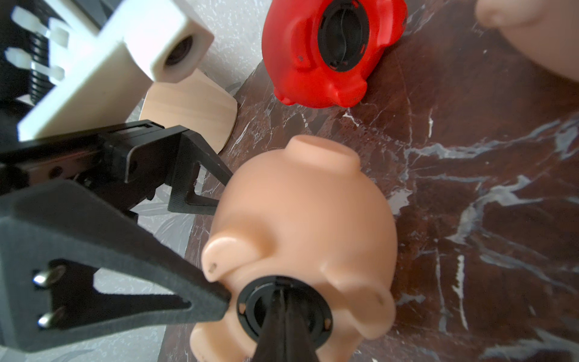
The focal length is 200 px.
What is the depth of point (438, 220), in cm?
11.9
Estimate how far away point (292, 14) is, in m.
0.141
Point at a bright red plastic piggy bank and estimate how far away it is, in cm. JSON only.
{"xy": [324, 39], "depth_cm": 14.8}
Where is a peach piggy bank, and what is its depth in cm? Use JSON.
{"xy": [304, 220], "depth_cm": 8.3}
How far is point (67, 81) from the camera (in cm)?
8.3
